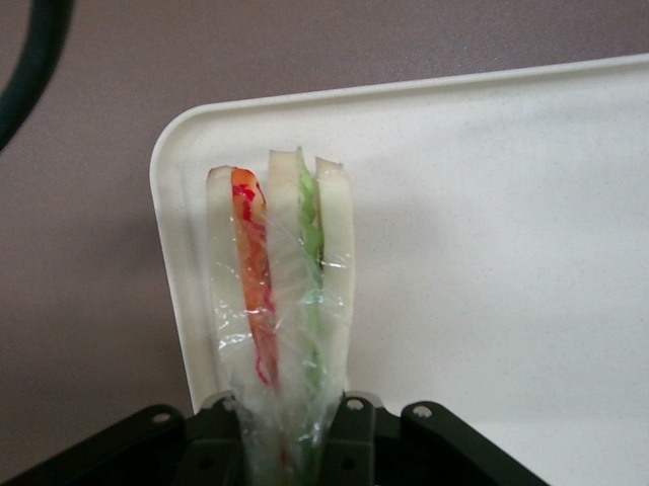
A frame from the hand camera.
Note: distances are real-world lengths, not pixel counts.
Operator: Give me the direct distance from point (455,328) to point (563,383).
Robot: About 6.3 cm
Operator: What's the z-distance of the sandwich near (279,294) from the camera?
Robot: About 11.0 cm
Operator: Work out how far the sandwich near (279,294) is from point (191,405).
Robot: About 15.3 cm
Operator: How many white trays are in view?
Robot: One
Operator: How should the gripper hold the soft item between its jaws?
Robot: Gently, without squeezing hard
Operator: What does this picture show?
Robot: A black gripper is holding a sandwich in clear plastic wrap over a white tray on a brownish surface.
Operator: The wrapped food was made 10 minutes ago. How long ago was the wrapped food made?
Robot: 10 minutes ago
